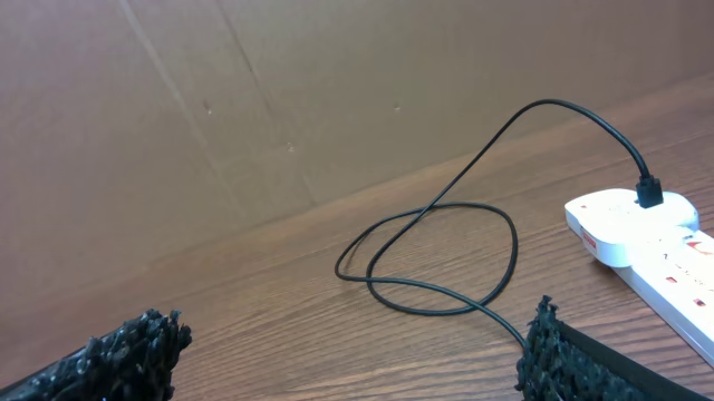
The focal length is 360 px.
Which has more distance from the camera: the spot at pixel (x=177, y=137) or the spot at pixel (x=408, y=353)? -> the spot at pixel (x=177, y=137)
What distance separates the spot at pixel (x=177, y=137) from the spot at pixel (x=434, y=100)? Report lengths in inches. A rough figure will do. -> approx. 17 inches
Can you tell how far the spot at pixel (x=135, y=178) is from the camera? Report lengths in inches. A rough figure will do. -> approx. 26 inches
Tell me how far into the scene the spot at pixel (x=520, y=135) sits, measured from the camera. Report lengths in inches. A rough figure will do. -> approx. 23 inches
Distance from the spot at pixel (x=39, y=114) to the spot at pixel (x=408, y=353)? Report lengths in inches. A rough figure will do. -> approx. 29 inches
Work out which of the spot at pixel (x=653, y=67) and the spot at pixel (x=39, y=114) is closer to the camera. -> the spot at pixel (x=653, y=67)
